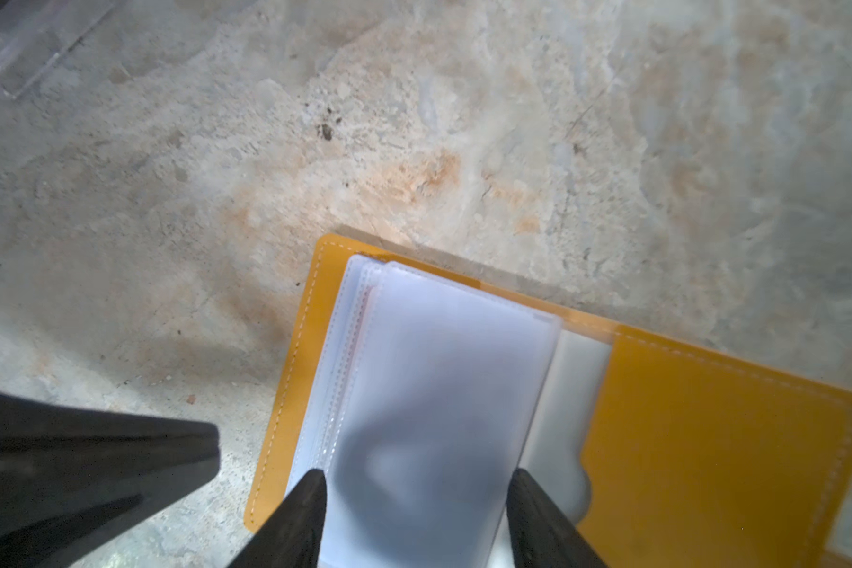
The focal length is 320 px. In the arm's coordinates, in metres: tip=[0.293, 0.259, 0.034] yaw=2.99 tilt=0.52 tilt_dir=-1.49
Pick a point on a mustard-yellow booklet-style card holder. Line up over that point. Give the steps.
Mustard-yellow booklet-style card holder: pixel (722, 450)
Going straight down, the gripper lands at: (410, 475)
Gap right in the image ≈ 0.100 m
Gap up in the image ≈ 0.007 m
Image right, in the arm's axes = (cos(yaw), sin(yaw)) = (cos(2.99), sin(2.99)) = (-0.989, 0.151)
Image up, in the arm's axes = (-sin(yaw), cos(yaw)) = (-0.151, -0.989)
Move = gap right × image right + gap up × image up = 0.100 × (-0.989, 0.151) + 0.007 × (-0.151, -0.989) = (-0.100, 0.008) m
Target = tip + move = (0.293, 0.259) + (-0.100, 0.008) = (0.193, 0.267) m
Distance to move = √((-0.100)² + 0.008²) = 0.100 m
Lined up to begin with (within 0.02 m)? 0.100 ≥ 0.02, so no
